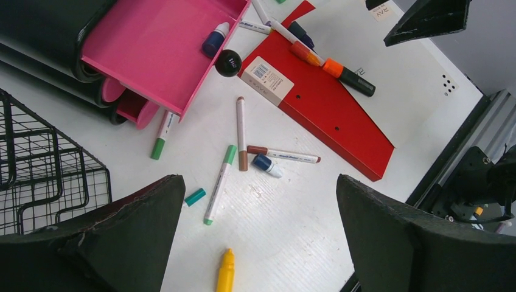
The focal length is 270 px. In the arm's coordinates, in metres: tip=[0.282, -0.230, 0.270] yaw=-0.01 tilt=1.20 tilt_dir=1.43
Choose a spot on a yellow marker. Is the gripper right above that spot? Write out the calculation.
Yellow marker: pixel (226, 272)
Where the gripper would land: (209, 211)
Gap right in the image ≈ 0.027 m
Gap up in the image ≈ -0.080 m
Image right, in the arm's axes = (cos(yaw), sin(yaw)) = (cos(-0.01), sin(-0.01)) = (1.000, -0.010)
Image up, in the arm's axes = (-sin(yaw), cos(yaw)) = (0.010, 1.000)
Move = gap right * image right + gap up * image up = 0.027 * (1.000, -0.010) + (-0.080) * (0.010, 1.000) = (0.026, -0.080) m
Target = tip + move = (0.282, -0.230) + (0.026, -0.080) = (0.308, -0.310) m
Length of the move = sqrt(0.026^2 + (-0.080)^2) = 0.084 m
Lined up (within 0.02 m)? 0.084 >= 0.02, so no
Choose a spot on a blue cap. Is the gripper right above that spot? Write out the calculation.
Blue cap: pixel (199, 194)
Where the gripper would land: (209, 211)
Gap right in the image ≈ -0.014 m
Gap up in the image ≈ 0.023 m
Image right, in the arm's axes = (cos(yaw), sin(yaw)) = (cos(-0.01), sin(-0.01)) = (1.000, -0.010)
Image up, in the arm's axes = (-sin(yaw), cos(yaw)) = (0.010, 1.000)
Move = gap right * image right + gap up * image up = -0.014 * (1.000, -0.010) + 0.023 * (0.010, 1.000) = (-0.014, 0.023) m
Target = tip + move = (0.282, -0.230) + (-0.014, 0.023) = (0.268, -0.207) m
Length of the move = sqrt((-0.014)^2 + 0.023^2) = 0.027 m
Lined up (within 0.02 m)? 0.027 >= 0.02, so no
